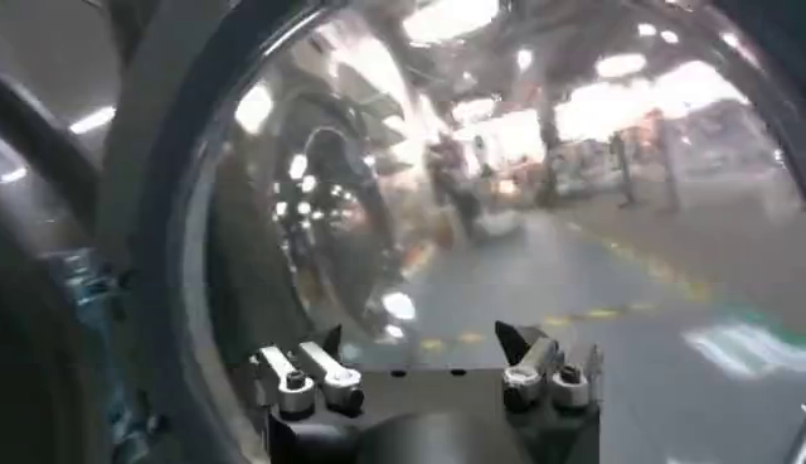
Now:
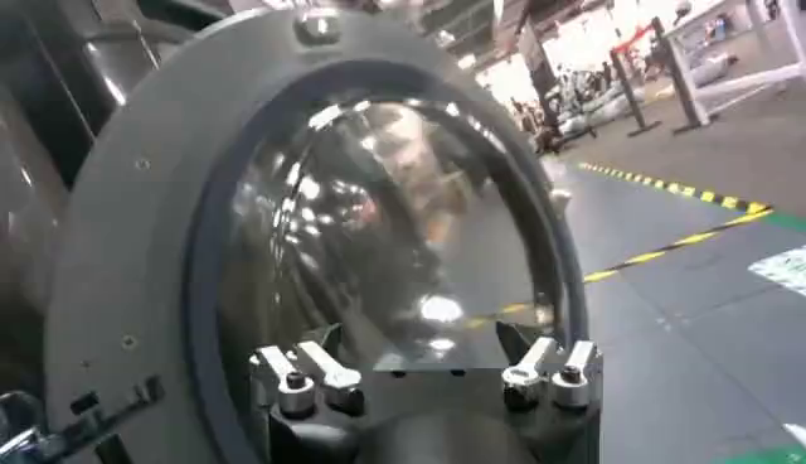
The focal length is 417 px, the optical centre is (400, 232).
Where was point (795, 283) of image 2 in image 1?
[713, 354]
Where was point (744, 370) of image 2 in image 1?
[650, 415]
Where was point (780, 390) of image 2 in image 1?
[672, 434]
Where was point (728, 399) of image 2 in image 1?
[630, 435]
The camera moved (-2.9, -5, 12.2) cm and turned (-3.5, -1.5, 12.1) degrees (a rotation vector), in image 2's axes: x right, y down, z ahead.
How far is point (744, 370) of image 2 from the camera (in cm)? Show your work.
Match in image 1: (650, 415)
Lens distortion: small
With the camera's turn undone = (650, 415) rotated by (3.5, 1.5, -12.1) degrees = (690, 332)
Disparity in x = 690 - 744 = -54 px
Pixels from centre = 690 - 400 = 290 px
Depth = (focal length * move right - pixels from centre * move ahead) / disparity = (417 * (-2.9) - 290 * 12.2) / (-54) = (-1209.3 - 3538) / (-54) = -4747.3 / (-54) = 87.9 cm
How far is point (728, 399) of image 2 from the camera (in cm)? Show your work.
Match in image 1: (630, 435)
Lens distortion: small
With the camera's turn undone = (630, 435) rotated by (3.5, 1.5, -12.1) degrees = (673, 355)
Disparity in x = 673 - 728 = -55 px
Pixels from centre = 673 - 400 = 273 px
Depth = (focal length * move right - pixels from centre * move ahead) / disparity = (417 * (-2.9) - 273 * 12.2) / (-55) = (-1209.3 - 3330.6) / (-55) = -4539.9 / (-55) = 82.5 cm
